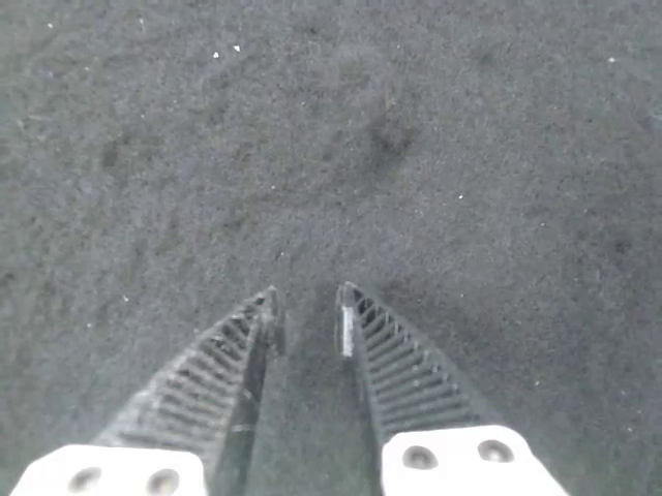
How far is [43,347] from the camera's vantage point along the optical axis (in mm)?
136

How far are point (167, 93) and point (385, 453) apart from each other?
119mm

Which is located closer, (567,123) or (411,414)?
(411,414)

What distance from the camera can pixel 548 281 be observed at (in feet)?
0.479

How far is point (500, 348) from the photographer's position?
5.64 inches

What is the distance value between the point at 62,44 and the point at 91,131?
2.8cm

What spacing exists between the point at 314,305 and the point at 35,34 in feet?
0.387

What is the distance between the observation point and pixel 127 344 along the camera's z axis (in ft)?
0.450

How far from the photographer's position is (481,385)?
14.2cm

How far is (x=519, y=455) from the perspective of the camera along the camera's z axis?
0.075 m

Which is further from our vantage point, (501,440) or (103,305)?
(103,305)

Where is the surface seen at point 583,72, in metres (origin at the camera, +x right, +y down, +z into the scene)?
(0.084, -0.055, 0.153)

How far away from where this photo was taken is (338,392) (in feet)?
0.457

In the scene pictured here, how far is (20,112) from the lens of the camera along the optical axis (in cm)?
14.1

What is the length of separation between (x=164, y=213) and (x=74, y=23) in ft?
0.213

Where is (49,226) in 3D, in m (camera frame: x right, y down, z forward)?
(-0.081, -0.004, 0.139)

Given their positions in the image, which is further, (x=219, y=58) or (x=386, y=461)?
(x=219, y=58)

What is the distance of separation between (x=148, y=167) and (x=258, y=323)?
0.063m

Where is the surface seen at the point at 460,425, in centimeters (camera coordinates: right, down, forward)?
(2.4, 3.3, 8.4)

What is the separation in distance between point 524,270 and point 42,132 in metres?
0.152

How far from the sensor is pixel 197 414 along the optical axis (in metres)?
0.086
